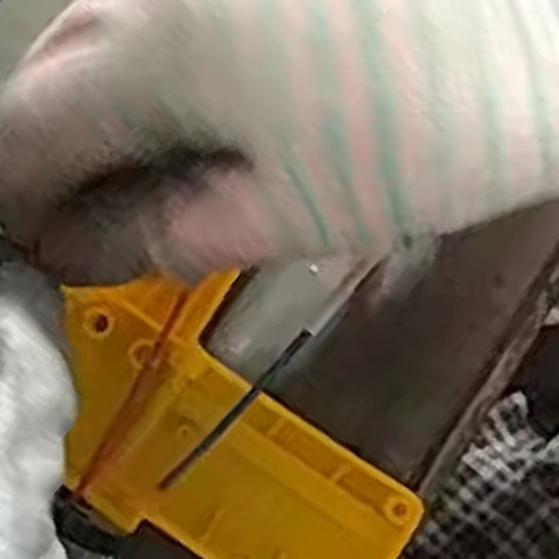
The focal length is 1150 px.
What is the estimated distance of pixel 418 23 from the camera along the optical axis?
201mm

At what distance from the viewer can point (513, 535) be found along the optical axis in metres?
0.422

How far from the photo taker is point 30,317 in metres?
0.222

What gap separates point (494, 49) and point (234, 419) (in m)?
0.135

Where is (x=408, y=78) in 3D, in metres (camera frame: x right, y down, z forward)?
(0.022, -0.035, 0.200)

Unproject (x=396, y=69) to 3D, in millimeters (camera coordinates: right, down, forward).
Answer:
(20, -36, 199)

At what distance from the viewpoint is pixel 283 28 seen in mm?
192

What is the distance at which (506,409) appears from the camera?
0.497 metres

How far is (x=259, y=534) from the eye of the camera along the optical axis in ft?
0.990

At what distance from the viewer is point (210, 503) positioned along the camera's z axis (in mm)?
302

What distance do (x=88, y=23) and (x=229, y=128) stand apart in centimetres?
3.5

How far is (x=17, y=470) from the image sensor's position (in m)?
0.205

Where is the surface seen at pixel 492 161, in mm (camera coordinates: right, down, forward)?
(38, -21, 211)

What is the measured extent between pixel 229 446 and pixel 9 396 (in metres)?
0.101

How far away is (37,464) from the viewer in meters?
0.209
